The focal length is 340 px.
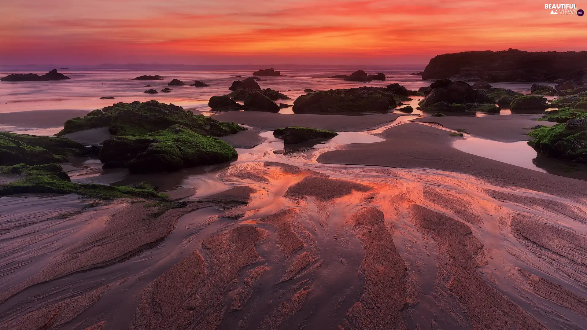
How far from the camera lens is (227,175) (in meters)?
7.10

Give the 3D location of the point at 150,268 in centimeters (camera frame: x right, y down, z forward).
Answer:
(-144, 104, 340)

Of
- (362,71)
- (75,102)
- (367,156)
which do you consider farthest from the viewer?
(362,71)

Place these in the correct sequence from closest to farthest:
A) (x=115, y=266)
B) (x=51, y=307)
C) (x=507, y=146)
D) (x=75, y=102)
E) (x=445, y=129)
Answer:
(x=51, y=307) < (x=115, y=266) < (x=507, y=146) < (x=445, y=129) < (x=75, y=102)

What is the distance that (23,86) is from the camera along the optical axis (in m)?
39.2

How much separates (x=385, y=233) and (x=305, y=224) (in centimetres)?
104

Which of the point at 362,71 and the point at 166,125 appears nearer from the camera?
the point at 166,125

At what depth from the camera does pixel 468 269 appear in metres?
3.47

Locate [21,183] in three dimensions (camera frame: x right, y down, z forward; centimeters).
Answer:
(-401, 28, 498)

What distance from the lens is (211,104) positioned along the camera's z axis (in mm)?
20078

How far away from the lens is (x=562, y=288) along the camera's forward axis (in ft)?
10.5

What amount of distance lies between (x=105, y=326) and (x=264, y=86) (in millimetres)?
42865

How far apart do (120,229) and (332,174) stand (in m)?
4.14

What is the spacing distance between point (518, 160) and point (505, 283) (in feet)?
21.3

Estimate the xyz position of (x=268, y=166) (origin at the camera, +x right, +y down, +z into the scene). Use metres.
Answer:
(-0.57, 0.02, 7.66)

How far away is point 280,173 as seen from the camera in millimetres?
7121

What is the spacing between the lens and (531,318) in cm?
282

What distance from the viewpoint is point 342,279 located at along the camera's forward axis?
3.28 m

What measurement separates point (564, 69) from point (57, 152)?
74.1m

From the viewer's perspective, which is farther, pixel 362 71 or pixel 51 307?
pixel 362 71

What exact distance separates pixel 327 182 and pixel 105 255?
3.84 metres

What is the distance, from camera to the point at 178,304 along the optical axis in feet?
9.40

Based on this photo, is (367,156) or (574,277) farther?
(367,156)
